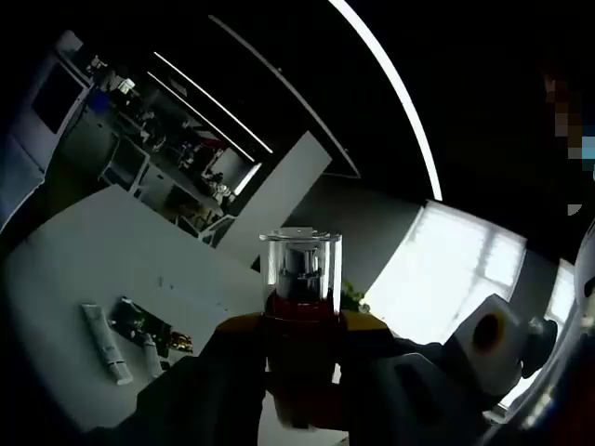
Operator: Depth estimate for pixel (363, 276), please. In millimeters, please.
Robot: 2592 mm
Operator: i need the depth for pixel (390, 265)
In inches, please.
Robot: 96.9 in
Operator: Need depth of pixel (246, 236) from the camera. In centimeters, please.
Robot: 304.4 cm
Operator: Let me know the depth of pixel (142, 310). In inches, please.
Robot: 13.3 in
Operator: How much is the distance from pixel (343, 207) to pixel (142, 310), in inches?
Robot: 135.9 in
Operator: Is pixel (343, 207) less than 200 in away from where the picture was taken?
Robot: Yes
